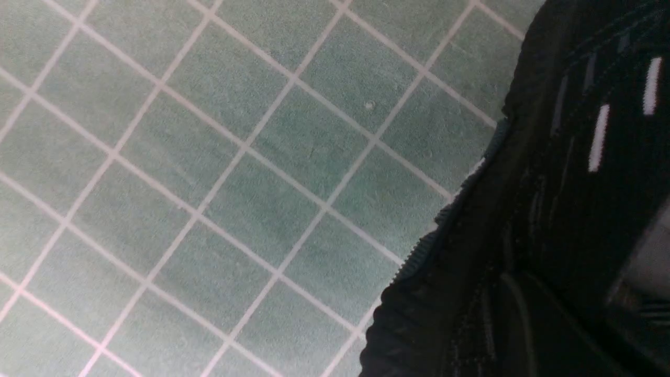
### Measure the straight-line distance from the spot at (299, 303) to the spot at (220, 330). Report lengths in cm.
4.1 centimetres.

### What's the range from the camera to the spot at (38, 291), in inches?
9.3 inches.

